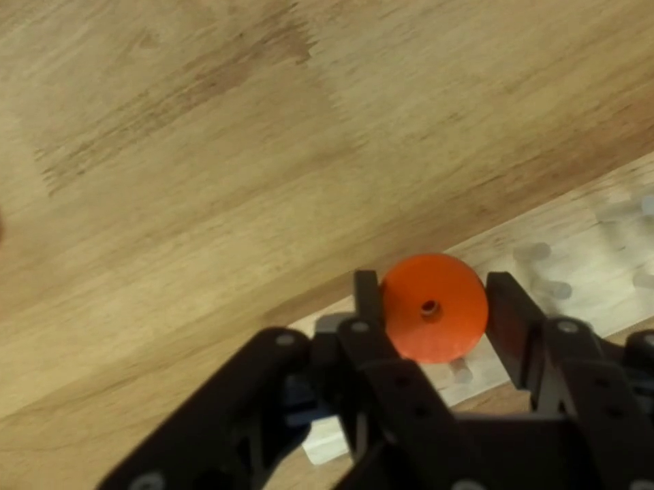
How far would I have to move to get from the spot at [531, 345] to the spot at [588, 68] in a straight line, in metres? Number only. 0.126
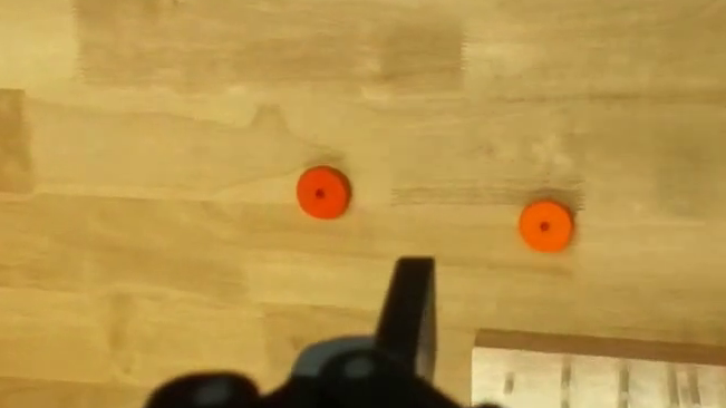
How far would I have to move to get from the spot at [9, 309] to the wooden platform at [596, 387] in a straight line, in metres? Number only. 0.453
